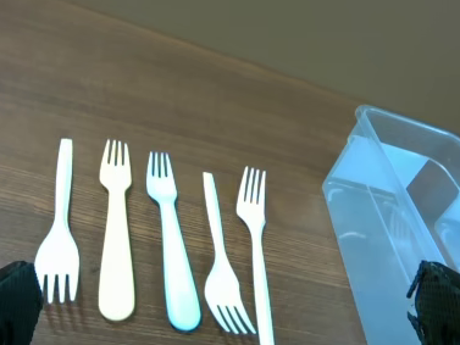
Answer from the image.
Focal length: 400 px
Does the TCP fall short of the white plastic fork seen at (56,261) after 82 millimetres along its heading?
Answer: yes
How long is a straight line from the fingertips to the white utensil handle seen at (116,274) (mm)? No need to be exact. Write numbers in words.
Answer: one hundred ninety millimetres
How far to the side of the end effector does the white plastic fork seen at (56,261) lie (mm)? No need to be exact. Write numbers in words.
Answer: one hundred eleven millimetres left
